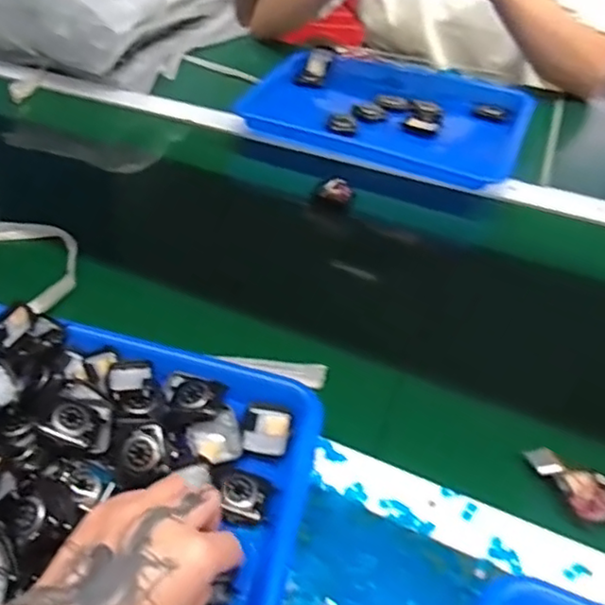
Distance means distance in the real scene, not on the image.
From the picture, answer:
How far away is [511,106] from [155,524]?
0.720 meters

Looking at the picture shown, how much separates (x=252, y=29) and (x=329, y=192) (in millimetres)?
497

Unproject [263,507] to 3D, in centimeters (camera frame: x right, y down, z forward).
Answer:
(-2.9, 13.9, 43.8)

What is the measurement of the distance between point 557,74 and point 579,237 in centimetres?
26.0

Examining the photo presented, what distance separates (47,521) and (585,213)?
0.668 metres

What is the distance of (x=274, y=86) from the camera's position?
857 millimetres

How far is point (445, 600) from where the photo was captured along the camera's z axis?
0.424m

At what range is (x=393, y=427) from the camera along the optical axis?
1.702 feet

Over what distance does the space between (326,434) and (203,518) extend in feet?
0.523

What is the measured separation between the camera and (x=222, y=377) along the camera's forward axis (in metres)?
0.485

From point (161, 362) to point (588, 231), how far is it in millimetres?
565

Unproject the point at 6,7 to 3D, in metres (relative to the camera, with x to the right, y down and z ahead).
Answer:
(-0.429, -0.431, 0.839)

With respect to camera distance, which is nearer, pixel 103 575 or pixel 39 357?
pixel 103 575

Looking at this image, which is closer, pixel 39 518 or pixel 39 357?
pixel 39 518

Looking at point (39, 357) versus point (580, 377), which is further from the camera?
point (580, 377)

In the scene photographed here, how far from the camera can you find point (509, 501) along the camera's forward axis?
0.478 m

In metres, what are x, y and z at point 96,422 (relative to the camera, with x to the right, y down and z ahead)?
(-0.148, 0.086, 0.439)

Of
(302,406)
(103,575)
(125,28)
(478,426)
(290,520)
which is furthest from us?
(125,28)

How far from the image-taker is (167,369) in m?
0.490

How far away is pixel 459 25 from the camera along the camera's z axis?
102.1 centimetres

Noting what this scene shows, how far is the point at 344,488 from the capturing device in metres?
0.468

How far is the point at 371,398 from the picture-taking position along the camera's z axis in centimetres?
53.8

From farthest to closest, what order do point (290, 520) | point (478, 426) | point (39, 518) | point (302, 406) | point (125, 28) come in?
point (125, 28)
point (478, 426)
point (302, 406)
point (290, 520)
point (39, 518)
